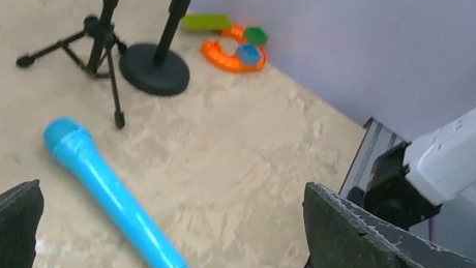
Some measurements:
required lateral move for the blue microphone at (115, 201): Left.
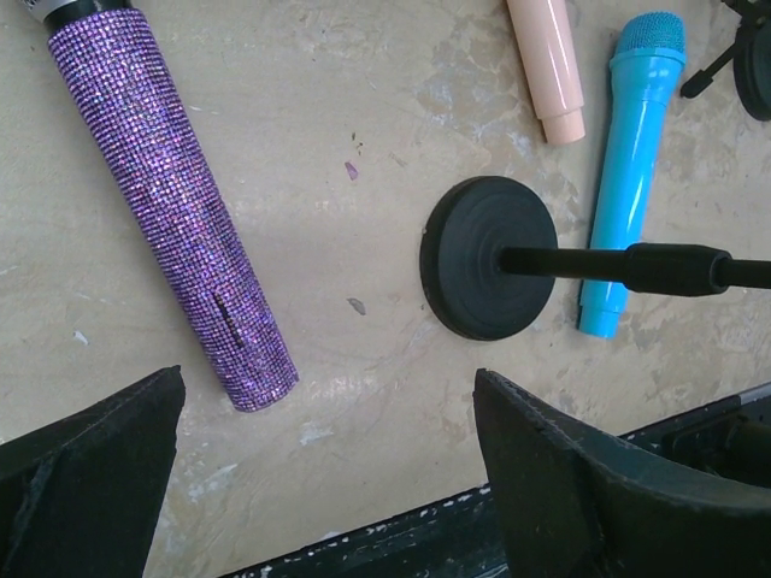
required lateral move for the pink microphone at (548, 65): Right.
